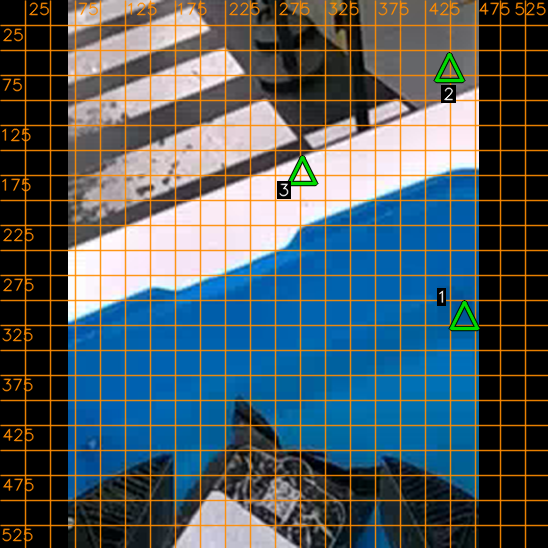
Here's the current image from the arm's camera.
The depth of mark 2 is 199.5 cm.
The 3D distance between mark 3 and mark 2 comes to 186.9 cm.
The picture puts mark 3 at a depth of 44.2 cm.
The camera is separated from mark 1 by 30.1 cm.
